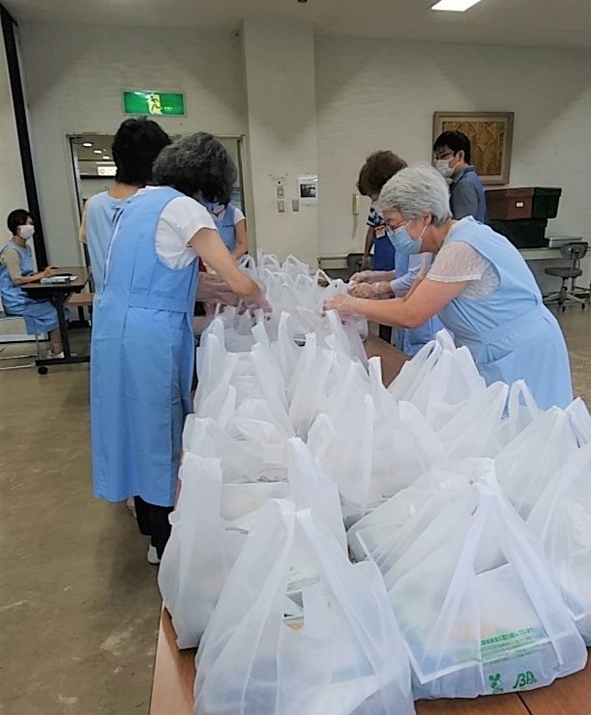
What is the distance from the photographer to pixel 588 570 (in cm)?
69

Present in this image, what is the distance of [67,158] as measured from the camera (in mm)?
5383

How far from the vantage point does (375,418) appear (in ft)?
3.23

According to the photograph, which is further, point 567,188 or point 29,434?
point 567,188

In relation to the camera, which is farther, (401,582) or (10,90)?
(10,90)

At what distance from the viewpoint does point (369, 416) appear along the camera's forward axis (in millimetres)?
915

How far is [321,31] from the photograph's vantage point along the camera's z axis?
17.5 feet

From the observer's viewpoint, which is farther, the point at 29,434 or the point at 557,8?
the point at 557,8

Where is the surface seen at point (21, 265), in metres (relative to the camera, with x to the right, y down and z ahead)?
(-2.37, -0.80, 4.68)

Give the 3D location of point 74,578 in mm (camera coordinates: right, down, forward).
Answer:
(-845, 846, 2066)

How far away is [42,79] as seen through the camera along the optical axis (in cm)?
514

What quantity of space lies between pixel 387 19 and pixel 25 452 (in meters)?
4.83

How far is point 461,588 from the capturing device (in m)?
0.62

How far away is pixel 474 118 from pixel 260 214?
2809 mm

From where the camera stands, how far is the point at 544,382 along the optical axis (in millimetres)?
1666

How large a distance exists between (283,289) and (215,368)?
78 cm

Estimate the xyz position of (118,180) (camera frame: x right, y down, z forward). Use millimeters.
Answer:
(-621, -623, 1894)

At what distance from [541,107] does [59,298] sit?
5753 millimetres

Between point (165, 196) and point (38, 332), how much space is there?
12.1 ft

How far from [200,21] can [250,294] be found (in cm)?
449

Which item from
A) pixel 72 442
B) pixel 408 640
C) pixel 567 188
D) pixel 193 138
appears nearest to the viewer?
pixel 408 640

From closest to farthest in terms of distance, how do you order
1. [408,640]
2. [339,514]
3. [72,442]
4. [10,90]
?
[408,640] < [339,514] < [72,442] < [10,90]

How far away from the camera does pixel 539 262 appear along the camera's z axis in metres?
6.83
